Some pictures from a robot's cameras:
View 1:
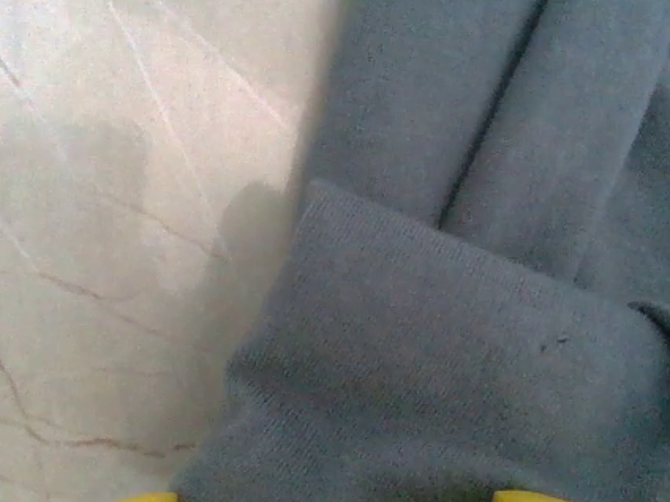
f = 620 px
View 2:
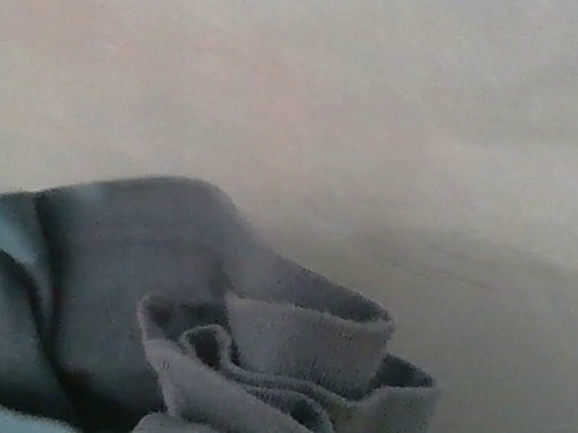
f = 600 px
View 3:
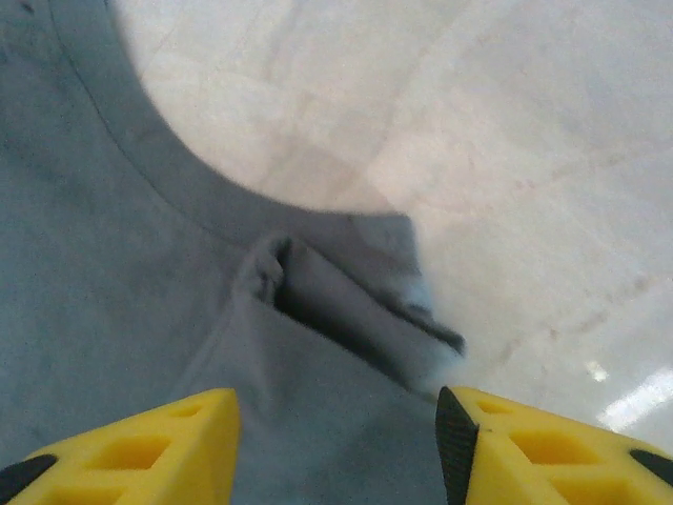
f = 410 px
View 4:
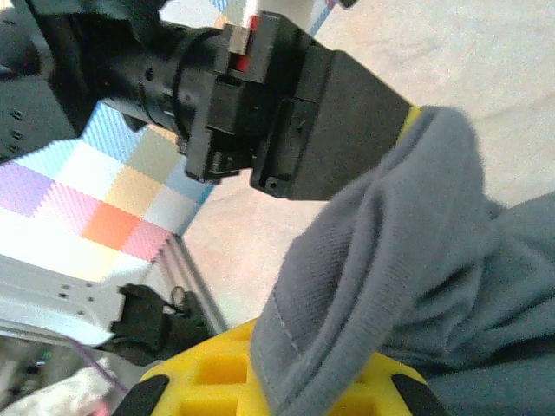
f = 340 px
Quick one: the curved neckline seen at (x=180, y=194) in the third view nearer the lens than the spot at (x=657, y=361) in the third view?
No.
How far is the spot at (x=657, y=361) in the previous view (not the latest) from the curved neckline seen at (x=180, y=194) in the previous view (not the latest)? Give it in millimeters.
203 millimeters.
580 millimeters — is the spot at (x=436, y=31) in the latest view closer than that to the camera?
Yes.
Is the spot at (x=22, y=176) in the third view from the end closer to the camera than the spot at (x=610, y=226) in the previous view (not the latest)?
No.
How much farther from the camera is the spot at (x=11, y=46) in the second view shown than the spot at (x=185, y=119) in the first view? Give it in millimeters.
287 millimeters.
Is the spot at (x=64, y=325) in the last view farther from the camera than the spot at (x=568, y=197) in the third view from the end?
Yes.
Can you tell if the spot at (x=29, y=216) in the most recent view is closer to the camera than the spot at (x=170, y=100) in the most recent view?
No.
